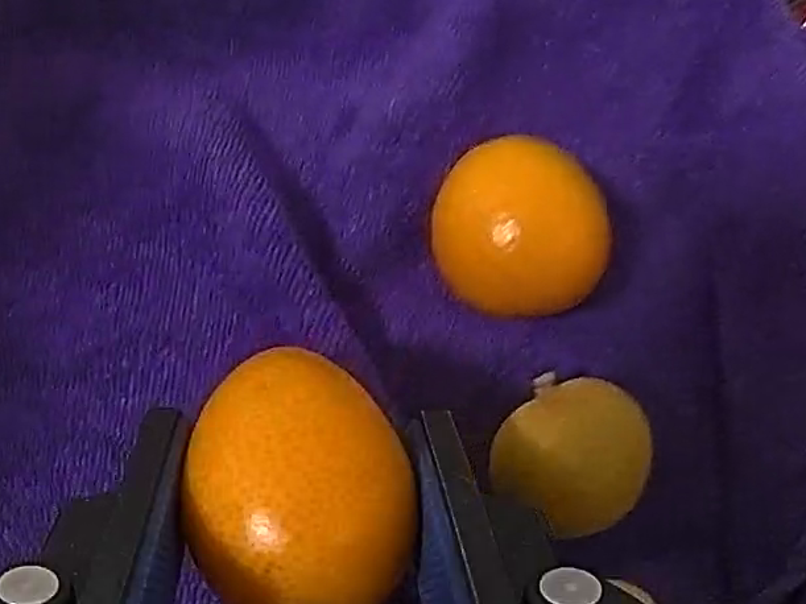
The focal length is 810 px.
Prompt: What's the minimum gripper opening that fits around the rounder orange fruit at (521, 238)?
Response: 33 mm

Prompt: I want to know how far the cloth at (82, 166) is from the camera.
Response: 179 mm

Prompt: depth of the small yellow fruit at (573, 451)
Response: 121 mm

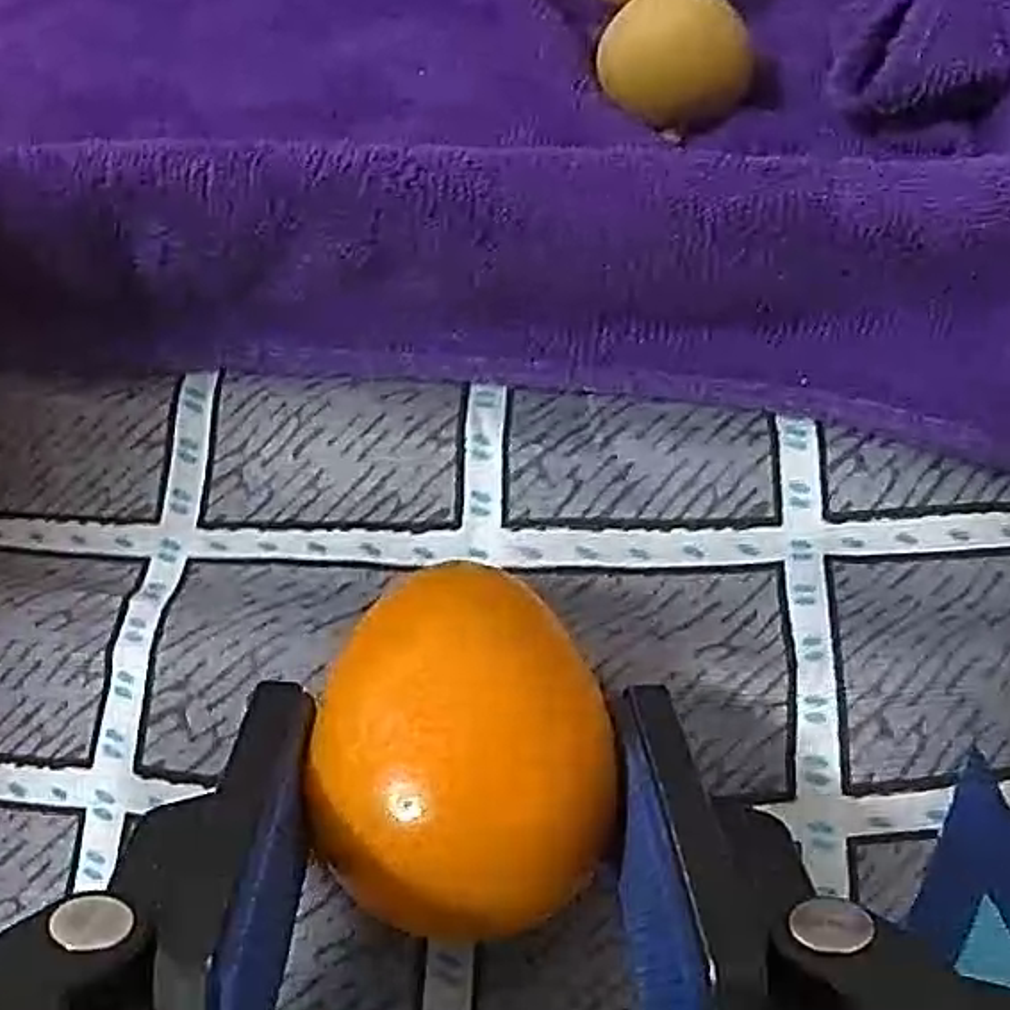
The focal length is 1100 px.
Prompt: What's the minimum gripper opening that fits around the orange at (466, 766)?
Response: 30 mm

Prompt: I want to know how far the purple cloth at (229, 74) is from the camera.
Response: 198 mm

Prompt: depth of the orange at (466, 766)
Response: 99 mm

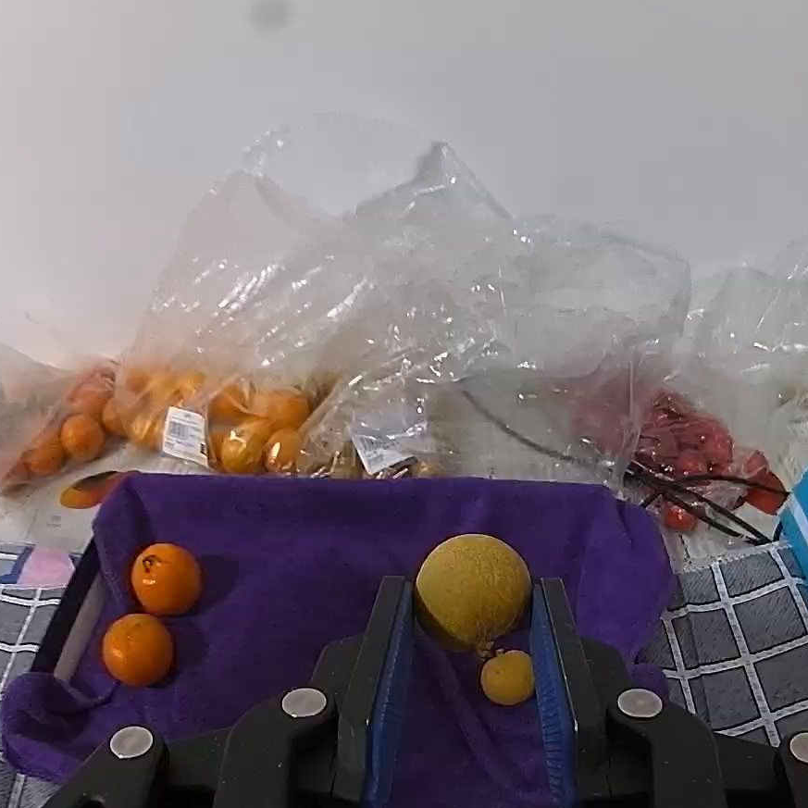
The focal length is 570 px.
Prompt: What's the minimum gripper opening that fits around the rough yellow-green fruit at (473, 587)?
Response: 24 mm

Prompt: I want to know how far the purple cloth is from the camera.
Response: 334 mm

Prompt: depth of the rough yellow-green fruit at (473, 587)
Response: 112 mm

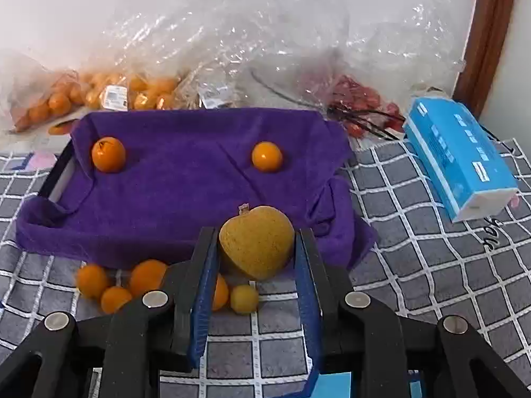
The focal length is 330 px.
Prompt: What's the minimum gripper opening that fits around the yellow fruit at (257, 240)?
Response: 25 mm

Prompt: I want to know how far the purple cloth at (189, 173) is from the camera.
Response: 375 mm

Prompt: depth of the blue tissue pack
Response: 282 mm

